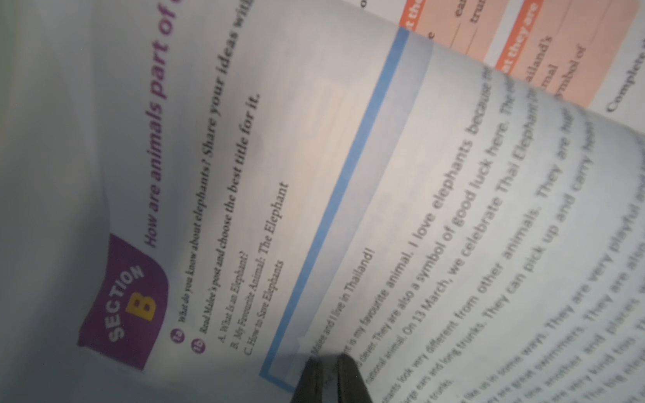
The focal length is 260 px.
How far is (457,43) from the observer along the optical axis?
0.08 meters

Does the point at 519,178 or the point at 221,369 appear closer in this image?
the point at 519,178

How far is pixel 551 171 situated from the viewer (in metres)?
0.07

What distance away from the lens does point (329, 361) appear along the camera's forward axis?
0.10 metres

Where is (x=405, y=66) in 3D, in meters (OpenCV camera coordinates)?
(0.022, -0.034, 0.069)

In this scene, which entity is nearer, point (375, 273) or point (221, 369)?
point (375, 273)

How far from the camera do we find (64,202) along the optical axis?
3.97 inches

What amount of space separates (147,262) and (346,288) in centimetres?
7.7

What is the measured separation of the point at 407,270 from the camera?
0.255 feet

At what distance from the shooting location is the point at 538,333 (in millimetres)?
74

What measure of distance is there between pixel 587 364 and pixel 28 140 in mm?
194

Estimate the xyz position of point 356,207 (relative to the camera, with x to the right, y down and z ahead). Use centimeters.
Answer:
(1.0, 0.2, 7.4)

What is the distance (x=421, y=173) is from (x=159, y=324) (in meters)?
0.11

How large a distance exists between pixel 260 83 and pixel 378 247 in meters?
0.05

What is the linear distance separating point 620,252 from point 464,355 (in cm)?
5.1

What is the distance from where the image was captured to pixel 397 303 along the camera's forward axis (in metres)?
0.08

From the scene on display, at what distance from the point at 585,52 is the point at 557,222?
0.180 feet

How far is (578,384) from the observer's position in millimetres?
77

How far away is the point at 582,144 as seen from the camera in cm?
6.8

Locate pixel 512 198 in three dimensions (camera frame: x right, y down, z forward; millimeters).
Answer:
(50, -1, 66)
